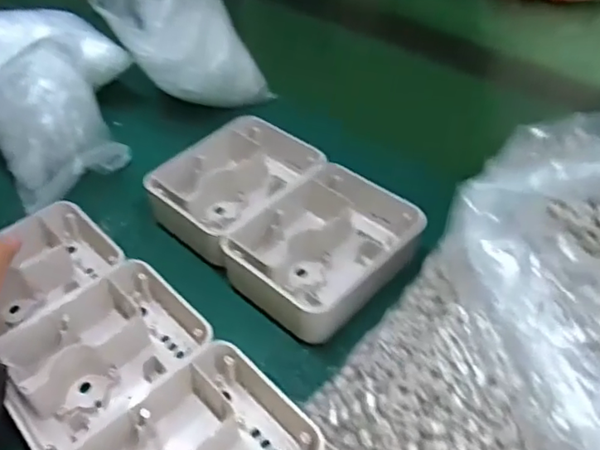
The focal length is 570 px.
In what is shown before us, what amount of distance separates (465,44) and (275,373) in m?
0.642

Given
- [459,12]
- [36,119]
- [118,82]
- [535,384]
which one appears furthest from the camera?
[459,12]

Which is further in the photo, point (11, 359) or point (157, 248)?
point (157, 248)

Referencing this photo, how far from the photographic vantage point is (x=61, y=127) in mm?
463

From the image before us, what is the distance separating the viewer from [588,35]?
77.8cm

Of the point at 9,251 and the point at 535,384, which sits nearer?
the point at 535,384

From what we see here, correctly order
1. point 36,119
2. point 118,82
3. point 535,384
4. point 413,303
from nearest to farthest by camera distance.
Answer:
point 535,384 → point 413,303 → point 36,119 → point 118,82

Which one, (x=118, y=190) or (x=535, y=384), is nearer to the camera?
(x=535, y=384)

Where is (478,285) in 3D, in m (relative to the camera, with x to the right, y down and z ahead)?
(0.089, 0.031, 0.301)

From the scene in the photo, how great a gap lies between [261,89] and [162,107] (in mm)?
112

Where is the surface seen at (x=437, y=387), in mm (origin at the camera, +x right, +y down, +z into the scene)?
(70, 85, 303)

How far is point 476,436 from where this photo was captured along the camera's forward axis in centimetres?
28.9

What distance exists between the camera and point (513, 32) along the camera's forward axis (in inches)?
32.20

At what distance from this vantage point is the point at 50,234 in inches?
17.64

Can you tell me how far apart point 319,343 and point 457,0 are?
0.636m

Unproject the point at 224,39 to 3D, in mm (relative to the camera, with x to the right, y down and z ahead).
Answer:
(-71, -170, 529)

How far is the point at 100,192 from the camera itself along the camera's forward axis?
0.499 m

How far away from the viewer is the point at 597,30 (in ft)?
2.530

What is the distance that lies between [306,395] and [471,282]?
0.135 metres

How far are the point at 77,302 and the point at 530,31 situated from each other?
0.693m

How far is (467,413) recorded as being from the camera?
0.293 m

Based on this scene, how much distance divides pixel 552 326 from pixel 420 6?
2.327 feet

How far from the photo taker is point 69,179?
1.495ft
